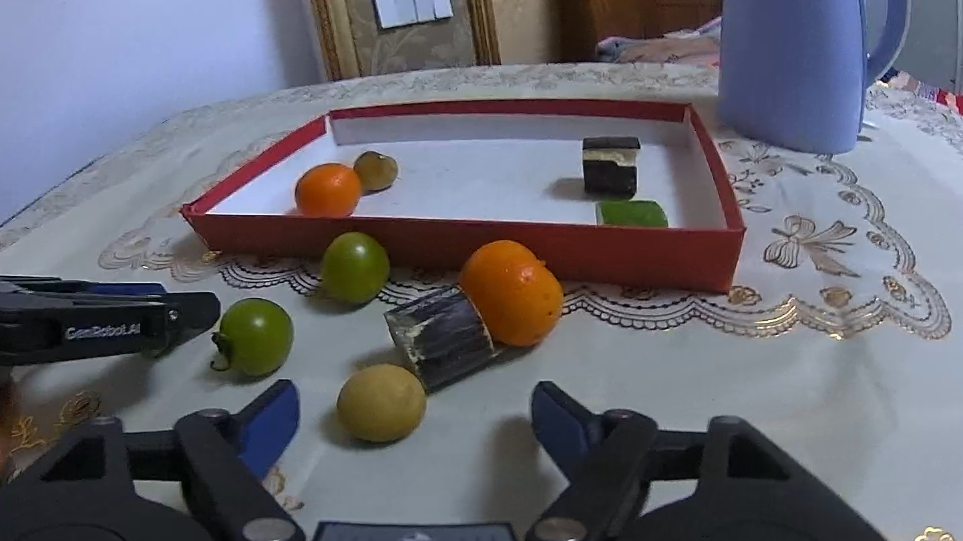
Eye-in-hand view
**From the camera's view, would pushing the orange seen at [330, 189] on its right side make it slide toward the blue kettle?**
no

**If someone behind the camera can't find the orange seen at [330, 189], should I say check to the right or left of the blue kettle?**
left

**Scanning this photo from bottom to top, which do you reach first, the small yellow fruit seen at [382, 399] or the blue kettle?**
the small yellow fruit

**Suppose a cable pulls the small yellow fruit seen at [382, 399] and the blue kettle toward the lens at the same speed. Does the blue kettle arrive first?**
no

